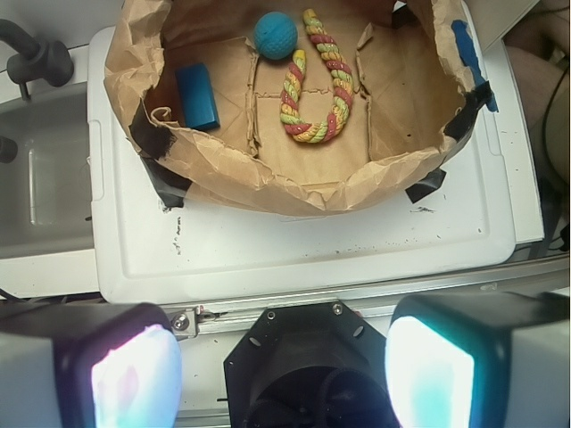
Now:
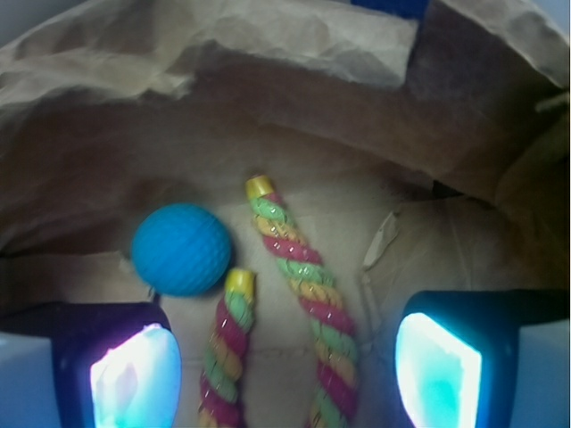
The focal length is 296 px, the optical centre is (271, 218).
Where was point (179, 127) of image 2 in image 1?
out of view
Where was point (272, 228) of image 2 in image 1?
[316, 29]
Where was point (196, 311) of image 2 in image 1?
[276, 72]
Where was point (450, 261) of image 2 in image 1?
[397, 56]
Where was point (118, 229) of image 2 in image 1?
[235, 35]
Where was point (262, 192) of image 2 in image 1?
[312, 15]
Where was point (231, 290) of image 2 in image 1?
[296, 56]
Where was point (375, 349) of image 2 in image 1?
[360, 88]
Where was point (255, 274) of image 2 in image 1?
[305, 56]
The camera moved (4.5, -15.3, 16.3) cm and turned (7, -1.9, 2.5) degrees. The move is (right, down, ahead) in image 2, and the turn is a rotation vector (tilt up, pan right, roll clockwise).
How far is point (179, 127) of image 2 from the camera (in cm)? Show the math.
Same point in image 1: out of view, so can't triangulate
Estimated depth ≈ 12.1 cm
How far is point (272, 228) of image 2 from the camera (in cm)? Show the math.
Same point in image 1: (316, 29)
Lens distortion: too large to triangulate
Estimated depth ≈ 12.9 cm
